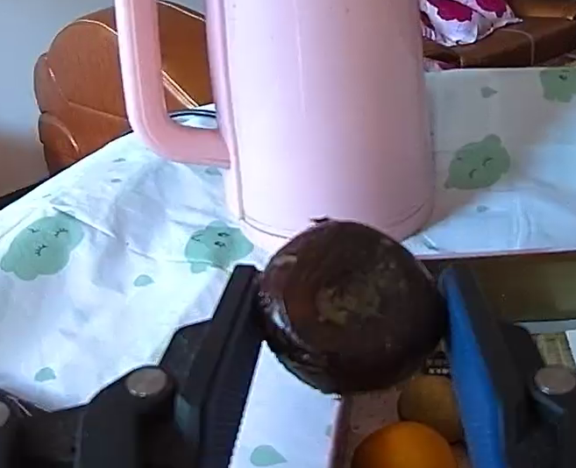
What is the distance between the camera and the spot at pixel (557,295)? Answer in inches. approx. 9.0 inches
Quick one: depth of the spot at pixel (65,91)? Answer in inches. approx. 64.2 inches
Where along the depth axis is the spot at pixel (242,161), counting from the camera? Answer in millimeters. approx. 323 millimeters
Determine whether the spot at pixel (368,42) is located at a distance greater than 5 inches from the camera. yes
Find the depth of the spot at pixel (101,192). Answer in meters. approx. 0.379 meters
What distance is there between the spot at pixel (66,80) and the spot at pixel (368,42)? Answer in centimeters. approx. 156.1 centimeters
